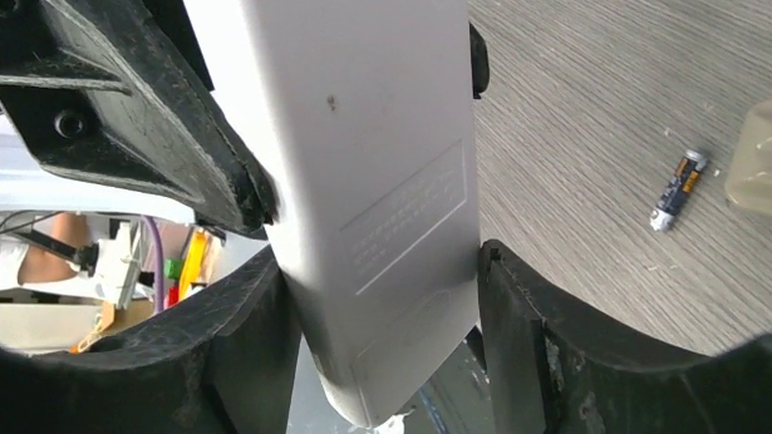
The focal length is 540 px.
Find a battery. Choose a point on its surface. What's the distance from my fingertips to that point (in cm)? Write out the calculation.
Where the fingertips would meet: pixel (392, 247), depth ≈ 14.9 cm
Battery: pixel (694, 162), depth ≈ 25.8 cm
Forward = object depth − fingertip depth = 25.8 − 14.9 = 10.9 cm
Right of the fingertips ≈ 14.3 cm
Down from the fingertips ≈ -2.8 cm
Distance = √(forward² + right² + down²) = √(10.9² + 14.3² + (-2.8)²) = 18.2 cm
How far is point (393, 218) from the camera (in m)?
0.11
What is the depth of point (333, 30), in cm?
8.8
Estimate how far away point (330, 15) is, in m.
0.09
